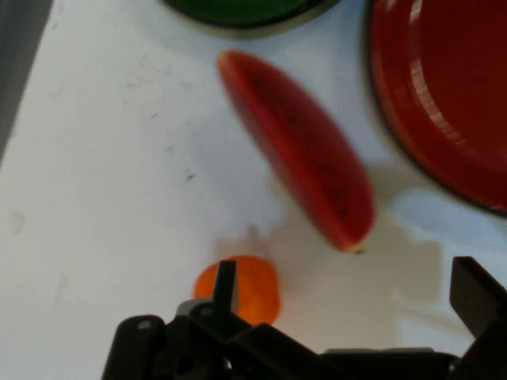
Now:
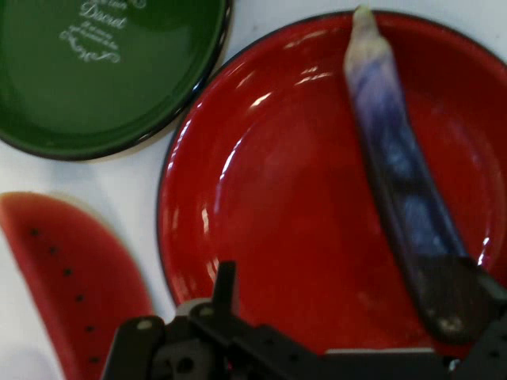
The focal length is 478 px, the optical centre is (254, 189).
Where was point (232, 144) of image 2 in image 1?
out of view
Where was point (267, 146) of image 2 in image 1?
out of view
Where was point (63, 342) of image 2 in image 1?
[305, 177]
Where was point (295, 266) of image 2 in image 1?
out of view
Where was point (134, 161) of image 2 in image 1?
[318, 28]
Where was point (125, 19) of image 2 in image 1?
out of view
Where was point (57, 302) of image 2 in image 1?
[291, 144]
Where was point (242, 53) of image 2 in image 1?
out of view
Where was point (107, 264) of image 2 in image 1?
[316, 120]
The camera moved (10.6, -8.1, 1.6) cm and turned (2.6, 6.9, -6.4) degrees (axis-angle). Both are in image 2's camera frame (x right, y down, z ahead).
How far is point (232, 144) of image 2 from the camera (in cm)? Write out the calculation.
Same point in image 1: out of view, so can't triangulate
Depth ≈ 33.8 cm
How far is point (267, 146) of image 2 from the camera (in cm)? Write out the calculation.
Same point in image 1: out of view, so can't triangulate
Depth ≈ 33.6 cm
